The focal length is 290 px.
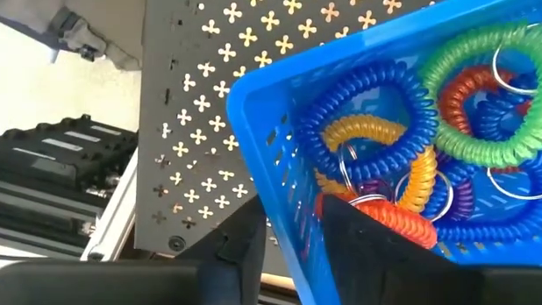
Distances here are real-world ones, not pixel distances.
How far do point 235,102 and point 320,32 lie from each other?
65mm

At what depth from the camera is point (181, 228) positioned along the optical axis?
15.8 centimetres

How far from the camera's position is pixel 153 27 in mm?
126

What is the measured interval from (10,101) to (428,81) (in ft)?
3.34

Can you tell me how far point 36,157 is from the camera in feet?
1.09

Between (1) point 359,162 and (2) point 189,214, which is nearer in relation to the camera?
(1) point 359,162

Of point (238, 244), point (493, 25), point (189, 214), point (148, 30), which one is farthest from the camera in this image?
point (189, 214)

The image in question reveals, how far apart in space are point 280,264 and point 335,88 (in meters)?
0.11

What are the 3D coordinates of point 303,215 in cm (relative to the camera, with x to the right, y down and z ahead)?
(1.2, 2.3, 10.6)

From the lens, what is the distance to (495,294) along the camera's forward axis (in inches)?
1.36

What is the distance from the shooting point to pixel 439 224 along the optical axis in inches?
5.22

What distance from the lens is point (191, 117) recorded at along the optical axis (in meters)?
0.14

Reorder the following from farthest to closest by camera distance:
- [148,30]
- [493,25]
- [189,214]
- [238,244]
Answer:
[189,214], [148,30], [493,25], [238,244]

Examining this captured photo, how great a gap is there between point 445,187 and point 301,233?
0.07 m

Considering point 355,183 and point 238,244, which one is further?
point 355,183

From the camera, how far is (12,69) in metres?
0.75

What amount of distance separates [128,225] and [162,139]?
0.14 meters

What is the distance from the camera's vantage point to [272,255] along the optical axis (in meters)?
0.16

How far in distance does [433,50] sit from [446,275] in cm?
9.9

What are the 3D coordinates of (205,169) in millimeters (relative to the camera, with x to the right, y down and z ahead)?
(-33, 9, 145)

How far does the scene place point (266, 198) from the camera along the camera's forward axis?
87mm

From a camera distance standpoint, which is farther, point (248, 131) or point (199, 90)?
point (199, 90)

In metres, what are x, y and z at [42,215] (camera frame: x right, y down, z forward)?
(-0.257, 0.071, 0.317)
